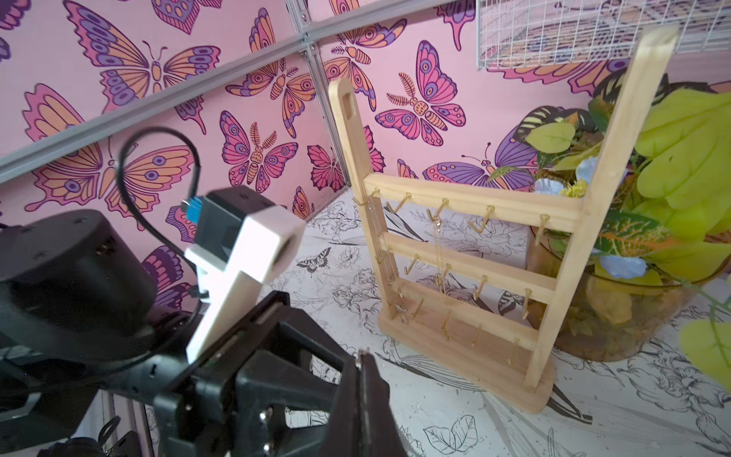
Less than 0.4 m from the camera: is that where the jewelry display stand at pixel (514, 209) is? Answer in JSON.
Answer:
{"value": true}
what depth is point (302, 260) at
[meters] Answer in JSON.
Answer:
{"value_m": 0.638}
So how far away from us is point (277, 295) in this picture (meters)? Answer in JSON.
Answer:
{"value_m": 0.201}
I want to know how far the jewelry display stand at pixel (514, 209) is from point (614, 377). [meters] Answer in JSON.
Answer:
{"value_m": 0.293}
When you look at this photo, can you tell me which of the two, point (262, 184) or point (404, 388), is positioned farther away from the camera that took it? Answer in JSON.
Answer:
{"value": "point (262, 184)"}
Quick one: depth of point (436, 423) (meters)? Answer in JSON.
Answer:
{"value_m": 0.337}
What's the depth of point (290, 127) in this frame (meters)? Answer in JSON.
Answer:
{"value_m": 0.720}
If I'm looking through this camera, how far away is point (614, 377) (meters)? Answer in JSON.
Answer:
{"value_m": 0.323}
